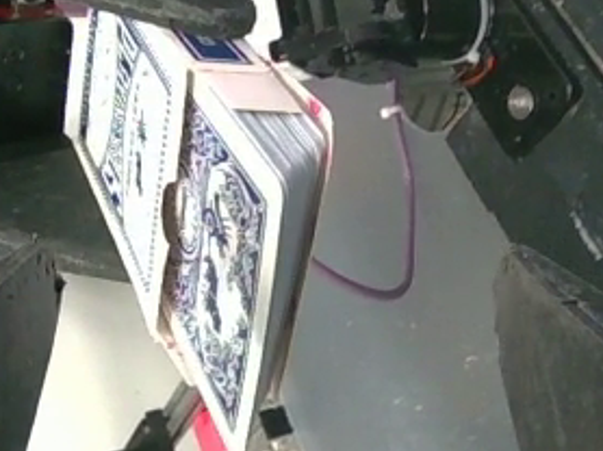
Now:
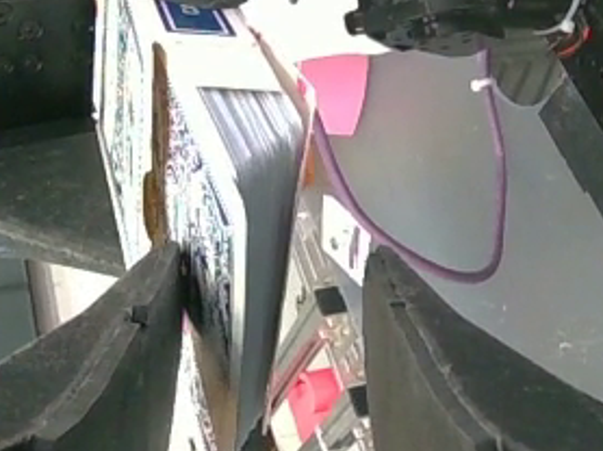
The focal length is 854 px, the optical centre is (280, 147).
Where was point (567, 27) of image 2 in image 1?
[473, 57]
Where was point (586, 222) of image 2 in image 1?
[491, 241]
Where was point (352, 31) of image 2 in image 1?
[276, 58]
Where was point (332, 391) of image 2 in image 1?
hidden
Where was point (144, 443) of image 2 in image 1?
on the gripper
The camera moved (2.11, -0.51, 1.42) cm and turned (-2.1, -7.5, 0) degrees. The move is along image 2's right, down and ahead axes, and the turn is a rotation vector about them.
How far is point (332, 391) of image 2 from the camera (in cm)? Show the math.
Match in image 1: hidden, so can't triangulate
Depth ≈ 91.1 cm
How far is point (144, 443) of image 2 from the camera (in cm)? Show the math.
Match in image 1: it moves with the camera, so can't triangulate
Depth ≈ 10.2 cm
